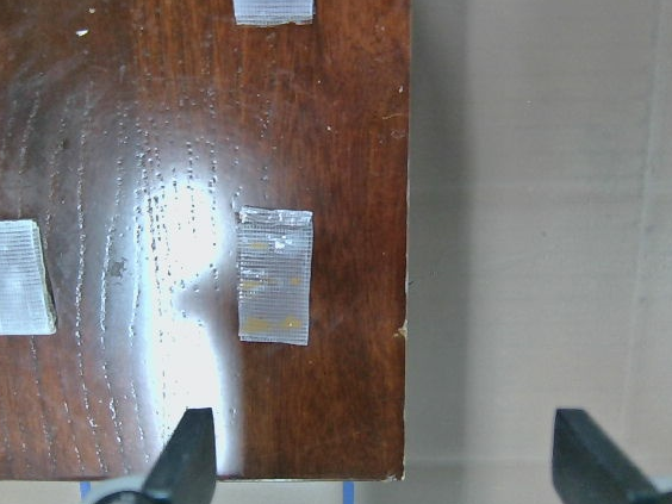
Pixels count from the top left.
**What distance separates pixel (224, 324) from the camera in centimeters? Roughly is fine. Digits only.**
24

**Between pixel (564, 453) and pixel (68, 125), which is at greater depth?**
pixel (68, 125)

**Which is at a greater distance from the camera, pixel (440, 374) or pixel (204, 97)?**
pixel (440, 374)

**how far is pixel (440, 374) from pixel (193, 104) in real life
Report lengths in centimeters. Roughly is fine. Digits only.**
33

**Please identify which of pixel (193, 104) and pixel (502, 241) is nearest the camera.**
pixel (193, 104)

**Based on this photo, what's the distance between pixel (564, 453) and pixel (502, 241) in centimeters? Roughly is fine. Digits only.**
32

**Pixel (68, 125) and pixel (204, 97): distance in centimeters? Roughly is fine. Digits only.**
6

